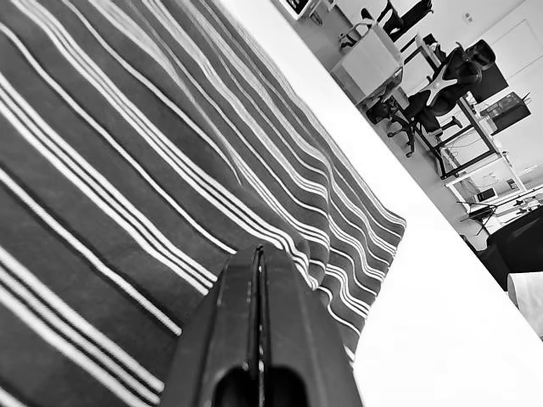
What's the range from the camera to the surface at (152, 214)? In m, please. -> 0.119 metres
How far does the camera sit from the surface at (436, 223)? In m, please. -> 0.388 metres
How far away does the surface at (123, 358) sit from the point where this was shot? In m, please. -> 0.094 metres
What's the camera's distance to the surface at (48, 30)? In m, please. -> 0.117 metres
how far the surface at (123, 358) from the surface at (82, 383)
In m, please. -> 0.014 metres
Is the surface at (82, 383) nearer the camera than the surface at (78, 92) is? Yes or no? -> Yes
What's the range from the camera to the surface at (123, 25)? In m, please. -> 0.144 metres
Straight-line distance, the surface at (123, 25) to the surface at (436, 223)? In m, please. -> 0.428 metres
